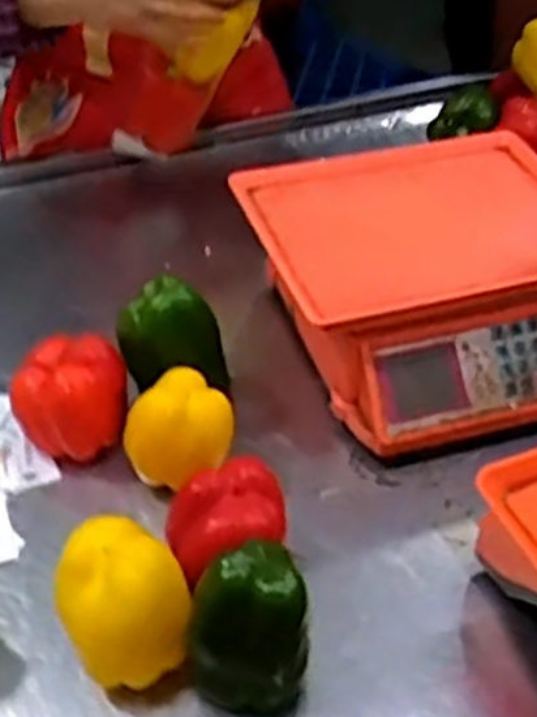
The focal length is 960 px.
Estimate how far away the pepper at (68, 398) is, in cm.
78.5
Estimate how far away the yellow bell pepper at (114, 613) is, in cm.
62.5
